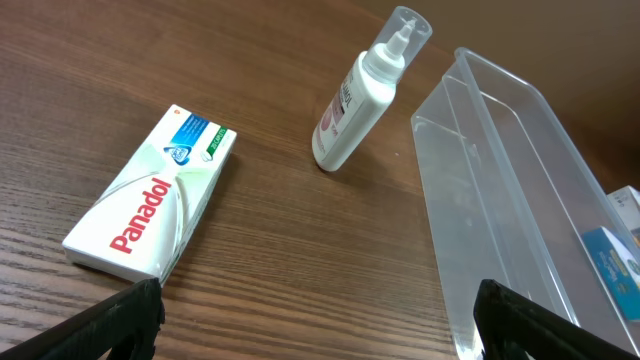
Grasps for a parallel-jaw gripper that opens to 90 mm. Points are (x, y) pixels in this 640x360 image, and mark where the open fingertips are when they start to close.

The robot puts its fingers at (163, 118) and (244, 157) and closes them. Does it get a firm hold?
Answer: No

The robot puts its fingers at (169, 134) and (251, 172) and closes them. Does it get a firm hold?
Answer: No

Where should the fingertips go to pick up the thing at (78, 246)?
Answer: [[109, 171], [219, 216]]

